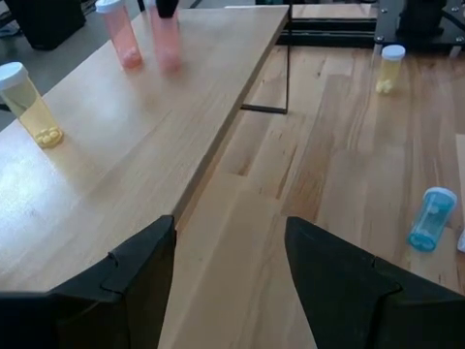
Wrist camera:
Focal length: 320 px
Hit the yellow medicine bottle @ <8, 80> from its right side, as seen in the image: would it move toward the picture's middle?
No
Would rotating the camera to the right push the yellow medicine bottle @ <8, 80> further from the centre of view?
Yes
